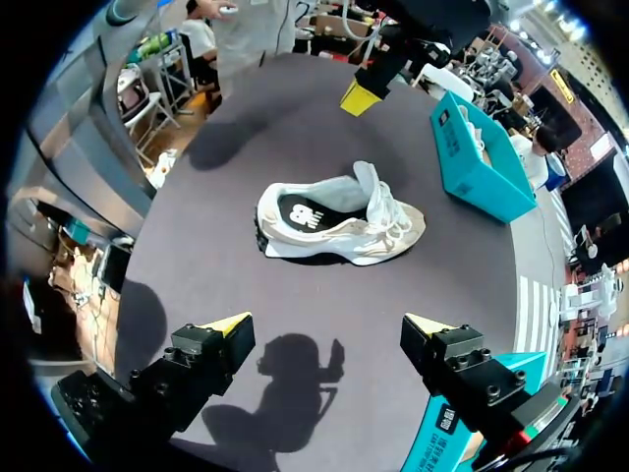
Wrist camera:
Q1. Distance, the tongue seen at (369, 181) to the point at (295, 137)?
a) 4.8 inches b) 23.2 inches c) 10.6 inches
A1. c

Q2. How distant is the point at (182, 234) from the point at (198, 332)?
a) 8.5 inches b) 5.6 inches c) 12.8 inches
A2. c

Q3. The point at (182, 234) vs the tongue seen at (369, 181): is the first one nearer the camera?
a) No b) Yes
A3. a

Q4. What's the camera's distance to the point at (198, 332)?
a) 2.7 inches b) 4.3 inches
A4. a

Q5. Guess how far the point at (251, 284) is from the lens.
a) 17.7 inches b) 12.2 inches c) 25.5 inches d) 37.0 inches
A5. b

Q6. What's the 3D distance the point at (251, 284) to the point at (442, 81)?
a) 100.5 inches b) 148.7 inches c) 67.9 inches
A6. c

Q7. please estimate depth for the point at (309, 193)
a) 7.2 inches b) 11.7 inches
A7. b

